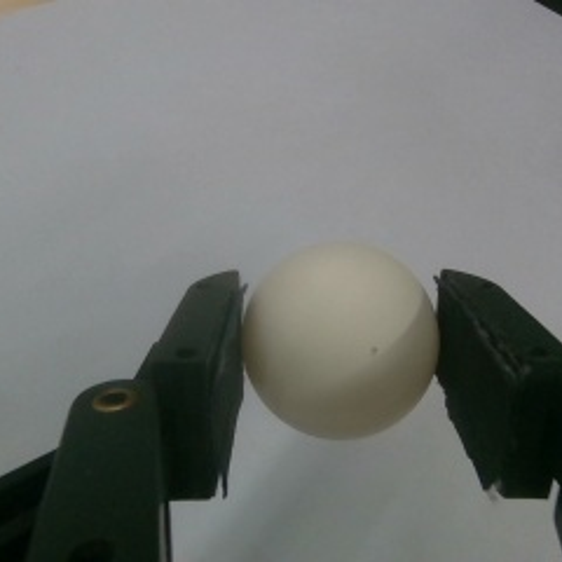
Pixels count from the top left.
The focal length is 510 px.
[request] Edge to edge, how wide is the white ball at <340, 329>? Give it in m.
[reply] 0.034
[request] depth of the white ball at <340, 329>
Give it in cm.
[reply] 8.4
